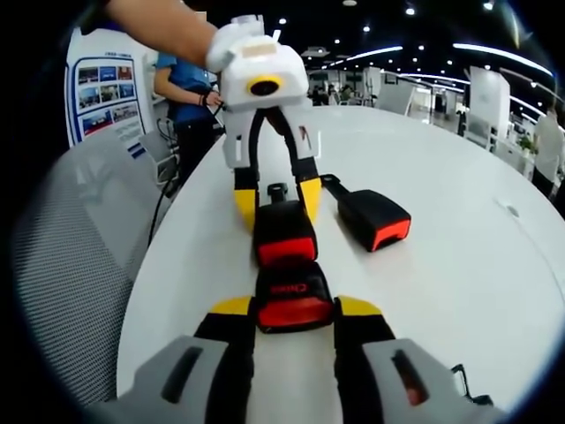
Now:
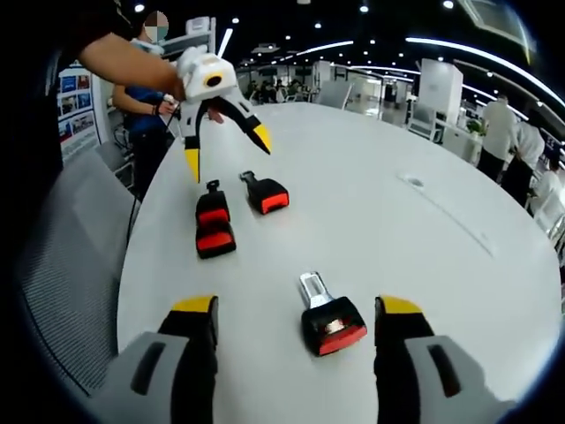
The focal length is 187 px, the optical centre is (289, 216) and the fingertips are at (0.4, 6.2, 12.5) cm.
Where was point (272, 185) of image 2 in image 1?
[384, 205]
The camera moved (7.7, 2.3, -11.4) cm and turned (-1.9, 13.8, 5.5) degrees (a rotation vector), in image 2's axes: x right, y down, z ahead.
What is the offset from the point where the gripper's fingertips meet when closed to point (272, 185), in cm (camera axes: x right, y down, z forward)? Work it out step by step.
Match in image 1: (384, 205)
Lens distortion: too large to triangulate
Estimated depth ≈ 30.0 cm
Right of the camera = (x − centre x) × depth ÷ focal length = (272 − 289) × 30.0 ÷ 187 = -2.7 cm
Down from the camera = (y − centre y) × depth ÷ focal length = (185 − 216) × 30.0 ÷ 187 = -5.0 cm
From the fingertips = (right, down, depth) − fingertips = (-2.7, -5.0, 30.0) − (0.4, 6.2, 12.5) = (-3.1, -11.2, 17.5) cm
If I closed now, would that point be between the fingertips? no
